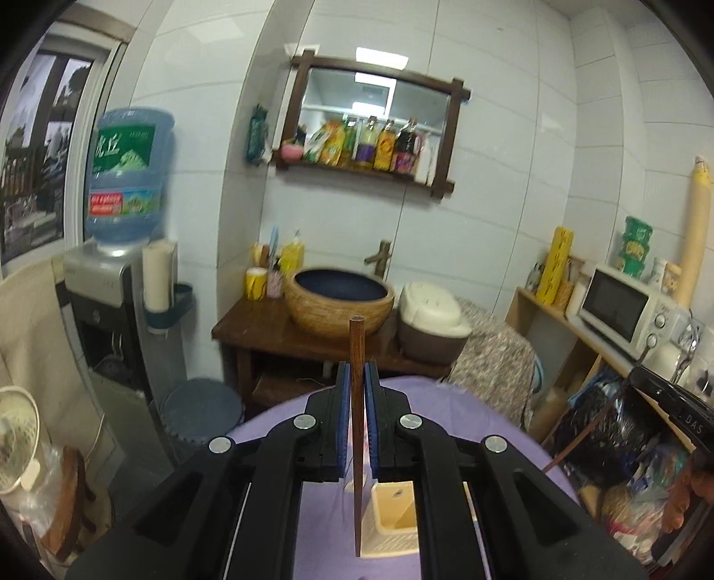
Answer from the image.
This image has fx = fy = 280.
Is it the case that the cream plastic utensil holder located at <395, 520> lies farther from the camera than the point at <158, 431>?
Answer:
No
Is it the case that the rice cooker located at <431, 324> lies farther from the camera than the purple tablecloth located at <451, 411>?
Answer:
Yes
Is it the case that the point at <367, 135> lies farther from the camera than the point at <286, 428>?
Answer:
Yes
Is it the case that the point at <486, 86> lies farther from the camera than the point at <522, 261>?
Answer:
No
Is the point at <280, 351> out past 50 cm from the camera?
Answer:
Yes
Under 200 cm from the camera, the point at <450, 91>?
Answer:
Yes
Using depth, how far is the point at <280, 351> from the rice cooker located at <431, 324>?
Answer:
About 45.6 cm
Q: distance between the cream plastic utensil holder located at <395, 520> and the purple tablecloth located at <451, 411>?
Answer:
About 35.7 cm
